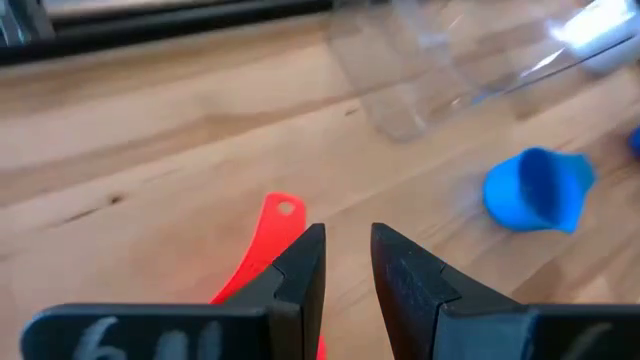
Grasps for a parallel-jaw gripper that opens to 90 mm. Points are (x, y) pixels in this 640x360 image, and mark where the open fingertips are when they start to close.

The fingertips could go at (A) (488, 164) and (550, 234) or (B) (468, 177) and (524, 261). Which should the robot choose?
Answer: A

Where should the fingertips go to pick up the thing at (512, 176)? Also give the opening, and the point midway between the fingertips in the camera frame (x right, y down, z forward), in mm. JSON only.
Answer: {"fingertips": [[499, 154], [552, 232]], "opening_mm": 90, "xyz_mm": [198, 10, 314]}

